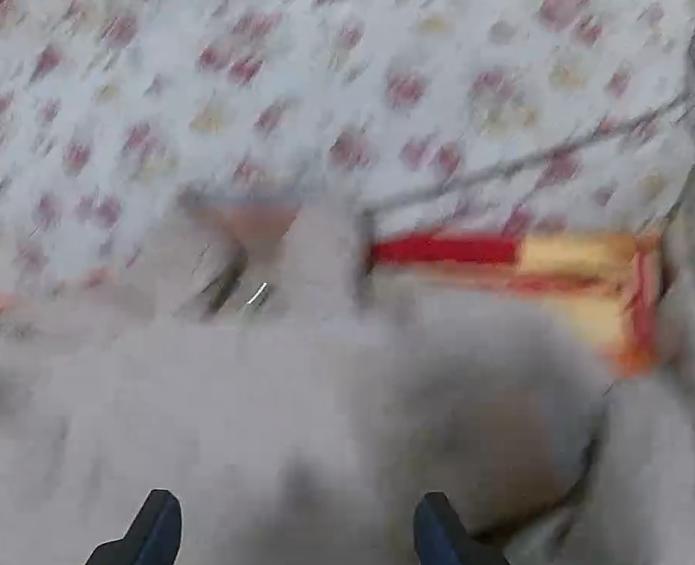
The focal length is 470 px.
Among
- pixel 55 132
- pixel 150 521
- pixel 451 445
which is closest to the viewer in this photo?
pixel 150 521

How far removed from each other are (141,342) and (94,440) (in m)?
0.07

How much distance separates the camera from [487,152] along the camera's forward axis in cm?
31.4

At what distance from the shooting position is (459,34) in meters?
0.31

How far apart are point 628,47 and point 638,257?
0.17m

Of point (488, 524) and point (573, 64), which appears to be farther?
point (573, 64)

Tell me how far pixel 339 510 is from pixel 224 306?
168mm

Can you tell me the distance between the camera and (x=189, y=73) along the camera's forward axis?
0.33 metres

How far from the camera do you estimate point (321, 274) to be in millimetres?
265

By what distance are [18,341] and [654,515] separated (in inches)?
15.43

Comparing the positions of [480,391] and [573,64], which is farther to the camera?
[573,64]

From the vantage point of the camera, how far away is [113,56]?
0.33 metres

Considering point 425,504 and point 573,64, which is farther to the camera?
point 573,64

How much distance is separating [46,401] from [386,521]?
0.21m

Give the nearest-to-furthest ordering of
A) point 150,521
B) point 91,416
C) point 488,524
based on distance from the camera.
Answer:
1. point 150,521
2. point 488,524
3. point 91,416

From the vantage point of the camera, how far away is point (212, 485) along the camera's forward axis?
7.58 inches

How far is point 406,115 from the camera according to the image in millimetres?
315

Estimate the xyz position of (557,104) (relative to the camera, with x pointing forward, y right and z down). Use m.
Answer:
(0.302, 0.153, -0.135)

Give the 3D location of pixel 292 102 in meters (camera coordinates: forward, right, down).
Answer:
(0.320, -0.036, -0.131)

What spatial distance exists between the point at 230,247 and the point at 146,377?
0.11m

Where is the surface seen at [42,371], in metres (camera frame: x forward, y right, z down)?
(0.255, -0.198, 0.051)

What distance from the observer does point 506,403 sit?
19.3 centimetres

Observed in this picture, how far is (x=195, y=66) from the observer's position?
32.6cm
